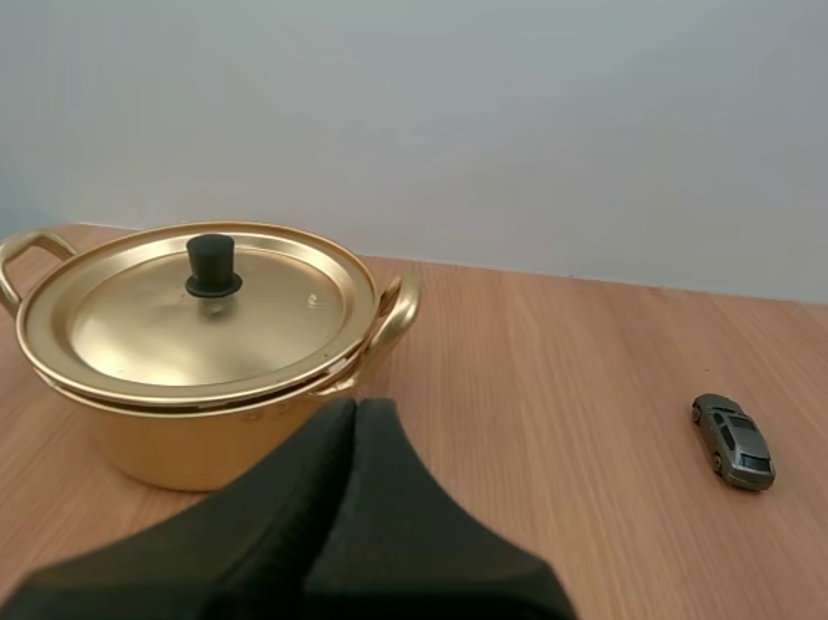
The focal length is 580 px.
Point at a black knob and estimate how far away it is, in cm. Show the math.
Position in the image: (212, 265)
Edges: (214, 234), (214, 296)
Apparent span = 296 - 234 = 62 px
Actual span ≈ 3.0 cm
Depth = focal length × actual span / apparent span = 580 × 3.0 / 62 = 28.1 cm
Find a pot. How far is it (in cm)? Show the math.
Position in the image: (183, 448)
Edges: (32, 367), (388, 345)
Apparent span = √((388 - 32)² + (367 - 345)²) = 357 px
Actual span ≈ 14.4 cm
Depth = focal length × actual span / apparent span = 580 × 14.4 / 357 = 23.4 cm
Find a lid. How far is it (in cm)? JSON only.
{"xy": [118, 326], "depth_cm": 26.1}
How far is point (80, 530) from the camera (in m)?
0.249
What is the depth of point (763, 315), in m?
0.477
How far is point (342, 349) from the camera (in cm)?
25.7
